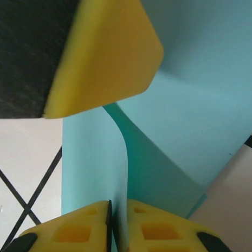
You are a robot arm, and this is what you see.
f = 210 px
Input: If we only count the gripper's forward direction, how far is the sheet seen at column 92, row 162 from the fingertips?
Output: 2.0 centimeters.
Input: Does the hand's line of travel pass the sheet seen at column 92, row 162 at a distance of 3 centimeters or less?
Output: Yep.
